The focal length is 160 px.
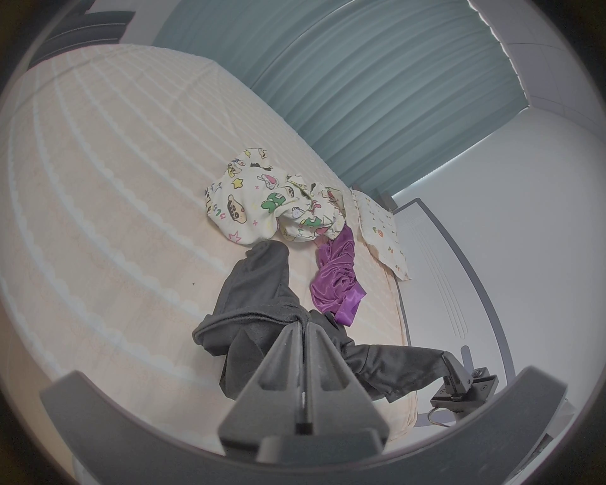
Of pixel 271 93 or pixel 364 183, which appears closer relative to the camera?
pixel 271 93

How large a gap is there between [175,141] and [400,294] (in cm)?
114.1

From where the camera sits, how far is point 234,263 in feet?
0.833

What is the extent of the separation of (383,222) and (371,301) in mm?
695

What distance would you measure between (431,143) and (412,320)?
1557 mm

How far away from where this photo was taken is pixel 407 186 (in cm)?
148.1

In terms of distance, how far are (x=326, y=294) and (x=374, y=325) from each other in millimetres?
312

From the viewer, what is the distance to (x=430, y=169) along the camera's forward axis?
51.47 inches

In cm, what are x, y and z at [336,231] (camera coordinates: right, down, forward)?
(8.9, -2.8, 42.3)

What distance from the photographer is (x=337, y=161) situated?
1.484m

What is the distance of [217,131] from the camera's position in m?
0.380

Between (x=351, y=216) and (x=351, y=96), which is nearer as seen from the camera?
(x=351, y=216)

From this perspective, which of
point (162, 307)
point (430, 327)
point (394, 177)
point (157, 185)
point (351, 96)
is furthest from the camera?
point (394, 177)

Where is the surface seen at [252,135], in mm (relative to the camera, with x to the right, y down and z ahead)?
(-182, -389, 518)

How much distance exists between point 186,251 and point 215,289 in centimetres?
6.8

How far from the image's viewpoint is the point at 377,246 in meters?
0.799

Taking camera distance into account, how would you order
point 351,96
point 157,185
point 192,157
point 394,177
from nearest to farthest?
point 157,185 → point 192,157 → point 351,96 → point 394,177

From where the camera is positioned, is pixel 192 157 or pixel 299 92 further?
pixel 299 92

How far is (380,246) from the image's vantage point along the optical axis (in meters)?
0.811

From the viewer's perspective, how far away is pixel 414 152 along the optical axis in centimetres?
125.7

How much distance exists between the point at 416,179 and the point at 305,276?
1.735 meters

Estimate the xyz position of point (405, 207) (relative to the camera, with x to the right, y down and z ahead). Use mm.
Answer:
(888, -297, 1252)

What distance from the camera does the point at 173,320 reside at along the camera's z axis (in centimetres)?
15.2
